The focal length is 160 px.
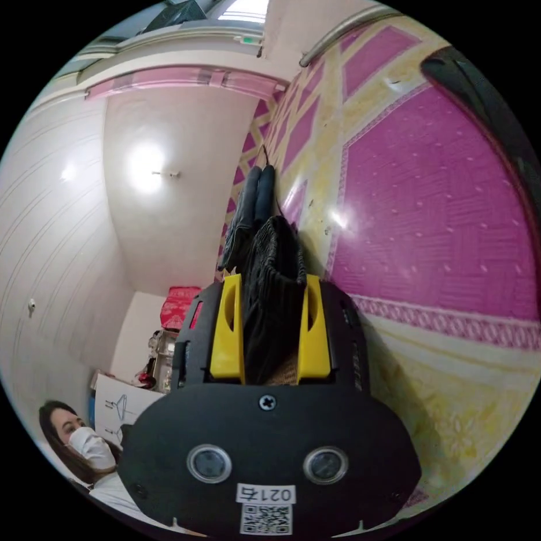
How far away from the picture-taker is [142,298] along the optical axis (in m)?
3.42

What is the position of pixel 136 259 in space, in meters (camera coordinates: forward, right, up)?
(2.710, -2.770, 0.248)

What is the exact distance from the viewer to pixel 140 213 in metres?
2.05

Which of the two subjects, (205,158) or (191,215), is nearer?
(205,158)

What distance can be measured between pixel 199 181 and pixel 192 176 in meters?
0.13

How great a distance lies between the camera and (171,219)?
226.3 cm

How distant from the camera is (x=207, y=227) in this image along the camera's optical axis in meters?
2.50

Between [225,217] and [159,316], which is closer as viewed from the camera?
[225,217]

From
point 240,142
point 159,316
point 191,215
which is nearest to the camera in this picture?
point 240,142

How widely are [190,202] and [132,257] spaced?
73.40 inches

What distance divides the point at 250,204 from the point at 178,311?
354.9 cm

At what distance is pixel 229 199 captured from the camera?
85.73 inches

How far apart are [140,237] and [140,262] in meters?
0.71

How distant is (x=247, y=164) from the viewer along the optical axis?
179.7 cm

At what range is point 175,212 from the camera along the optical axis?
218.8 cm

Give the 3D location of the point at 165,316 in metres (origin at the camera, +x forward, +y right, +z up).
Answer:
(3.085, -2.308, -0.984)

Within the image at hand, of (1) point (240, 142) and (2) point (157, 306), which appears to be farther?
(2) point (157, 306)

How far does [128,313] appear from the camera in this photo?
300.7 cm

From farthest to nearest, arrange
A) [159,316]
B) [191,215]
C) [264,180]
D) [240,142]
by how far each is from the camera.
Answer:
[159,316] > [191,215] > [240,142] > [264,180]

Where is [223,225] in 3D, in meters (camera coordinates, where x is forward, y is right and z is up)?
(2.505, -0.761, 0.723)

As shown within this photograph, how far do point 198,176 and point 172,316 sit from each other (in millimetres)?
2828

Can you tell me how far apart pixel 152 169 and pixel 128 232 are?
130.6 centimetres

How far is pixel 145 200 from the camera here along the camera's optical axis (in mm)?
1929
